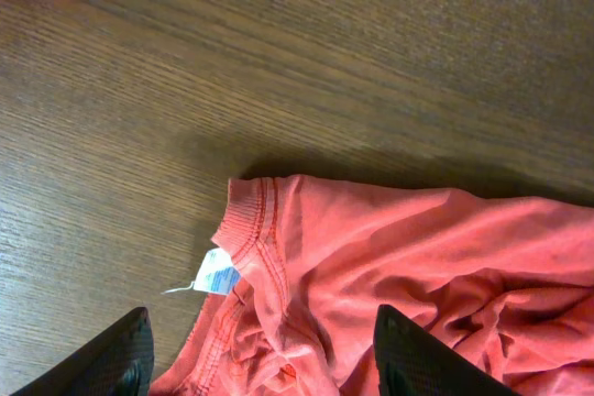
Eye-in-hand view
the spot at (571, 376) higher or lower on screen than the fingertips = lower
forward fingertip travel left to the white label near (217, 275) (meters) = 0.089
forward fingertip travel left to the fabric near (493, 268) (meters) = 0.089
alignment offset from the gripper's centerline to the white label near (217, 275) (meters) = left 0.027, then down 0.054
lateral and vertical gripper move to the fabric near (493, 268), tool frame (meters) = right 0.127, then down 0.049
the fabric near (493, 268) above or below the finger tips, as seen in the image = above
